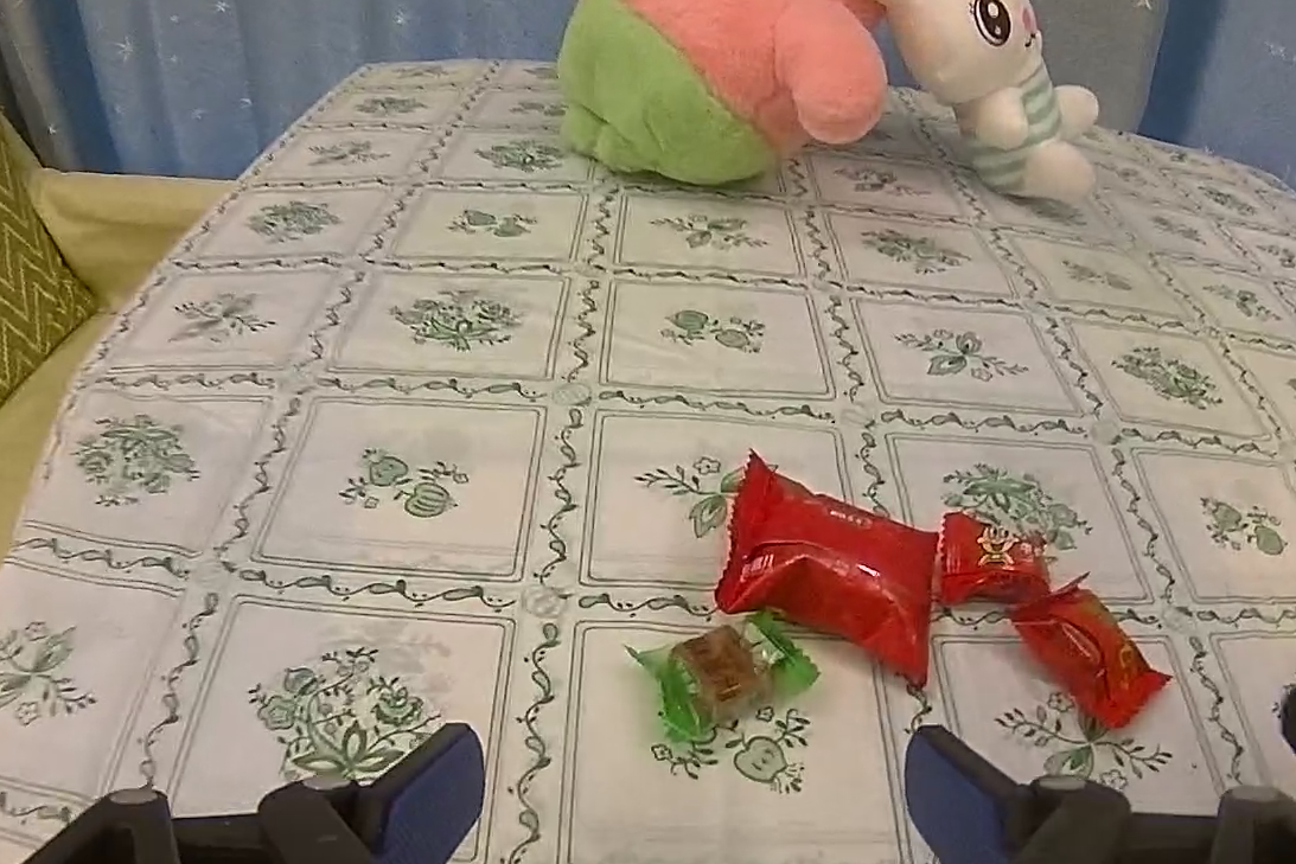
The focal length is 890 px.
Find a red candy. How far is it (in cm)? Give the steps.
Location: (829, 563)
Opposite edges: (729, 529), (931, 605)
Size in pixels = sqrt((931 - 729)^2 + (605 - 529)^2) = 216 px
True size ≈ 5.9 cm
Depth = focal length * true size / size in pixels = 890 * 5.9 / 216 = 24.3 cm
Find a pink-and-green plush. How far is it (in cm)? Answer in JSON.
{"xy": [717, 44], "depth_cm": 36.3}
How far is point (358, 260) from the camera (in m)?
0.360
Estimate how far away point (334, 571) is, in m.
0.246
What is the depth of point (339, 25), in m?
0.765
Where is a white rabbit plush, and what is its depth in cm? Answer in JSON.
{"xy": [961, 12], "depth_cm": 38.7}
